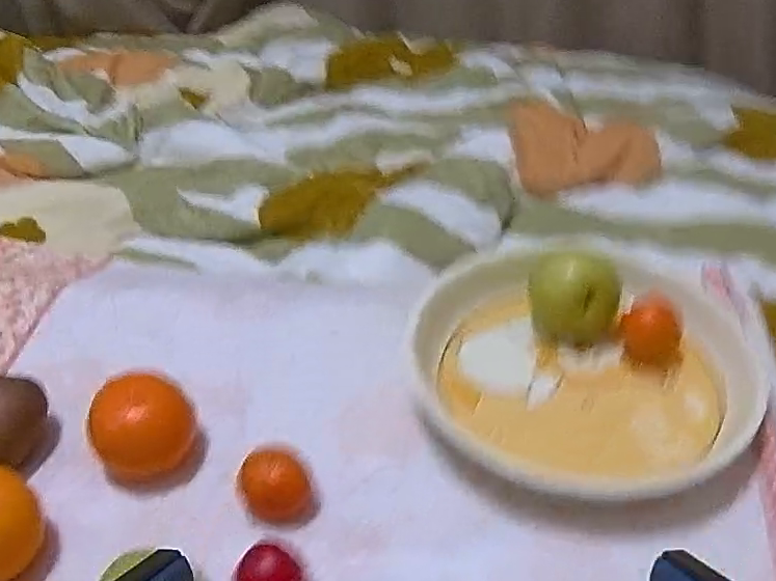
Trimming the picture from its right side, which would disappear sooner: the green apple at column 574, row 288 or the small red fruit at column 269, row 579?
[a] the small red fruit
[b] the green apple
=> b
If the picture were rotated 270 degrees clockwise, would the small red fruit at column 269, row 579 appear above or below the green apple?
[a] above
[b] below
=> b
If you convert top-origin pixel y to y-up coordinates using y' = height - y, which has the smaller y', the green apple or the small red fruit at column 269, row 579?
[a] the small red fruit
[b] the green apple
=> a
